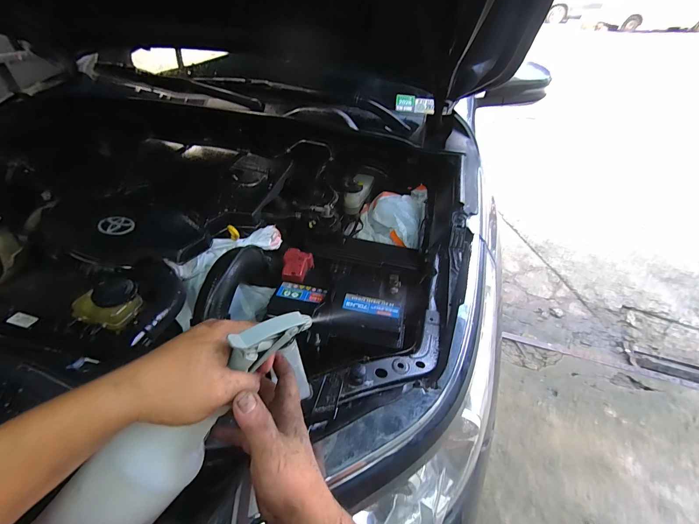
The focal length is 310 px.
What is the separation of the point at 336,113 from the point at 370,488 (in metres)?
1.008

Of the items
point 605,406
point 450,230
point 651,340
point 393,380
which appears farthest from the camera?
point 651,340

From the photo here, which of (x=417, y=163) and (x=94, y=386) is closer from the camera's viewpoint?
(x=94, y=386)

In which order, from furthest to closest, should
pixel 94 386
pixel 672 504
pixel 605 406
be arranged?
pixel 605 406 > pixel 672 504 > pixel 94 386

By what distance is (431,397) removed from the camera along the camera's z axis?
0.422 meters

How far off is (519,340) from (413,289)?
1680 millimetres

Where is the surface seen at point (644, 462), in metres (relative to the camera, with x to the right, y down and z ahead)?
(1.340, 0.914, 1.405)

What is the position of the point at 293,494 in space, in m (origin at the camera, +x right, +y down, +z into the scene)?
(-0.045, 0.187, 0.253)

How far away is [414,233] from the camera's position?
85.4cm

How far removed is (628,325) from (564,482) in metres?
1.415

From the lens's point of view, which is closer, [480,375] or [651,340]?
[480,375]

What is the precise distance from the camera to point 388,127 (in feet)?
3.289

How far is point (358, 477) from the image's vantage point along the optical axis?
0.368 meters

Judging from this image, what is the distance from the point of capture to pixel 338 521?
0.265 meters

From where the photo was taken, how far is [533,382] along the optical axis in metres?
1.697

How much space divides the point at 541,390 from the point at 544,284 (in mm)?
1090

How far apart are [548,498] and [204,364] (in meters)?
1.692

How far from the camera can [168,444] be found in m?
0.272

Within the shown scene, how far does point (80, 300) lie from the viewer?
1.865ft

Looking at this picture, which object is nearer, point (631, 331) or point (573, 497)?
point (573, 497)

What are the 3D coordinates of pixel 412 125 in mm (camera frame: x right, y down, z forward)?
(205, -442, 1016)

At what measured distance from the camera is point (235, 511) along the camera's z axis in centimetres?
35.0

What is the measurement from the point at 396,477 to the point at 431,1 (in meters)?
1.284
